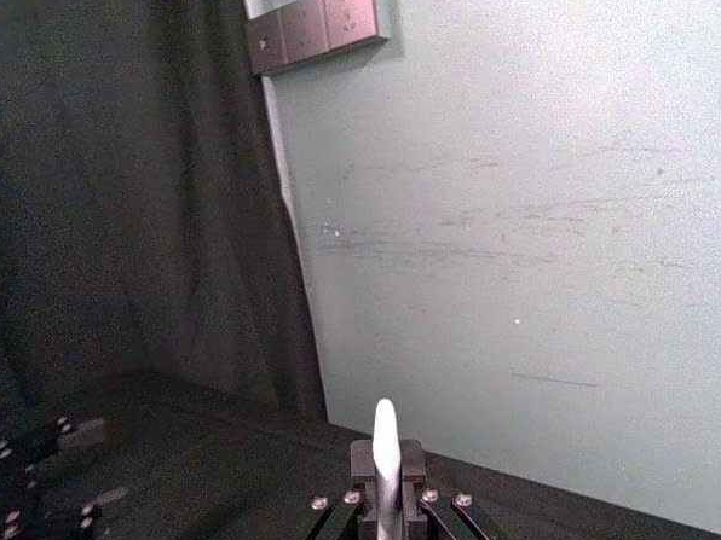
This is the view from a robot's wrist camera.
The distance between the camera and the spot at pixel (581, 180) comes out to 62.3 centimeters.
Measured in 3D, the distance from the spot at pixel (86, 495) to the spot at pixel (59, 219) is 42.3 centimeters.
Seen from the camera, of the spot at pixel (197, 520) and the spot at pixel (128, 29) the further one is the spot at pixel (128, 29).
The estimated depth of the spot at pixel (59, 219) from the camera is 71.9 centimeters.
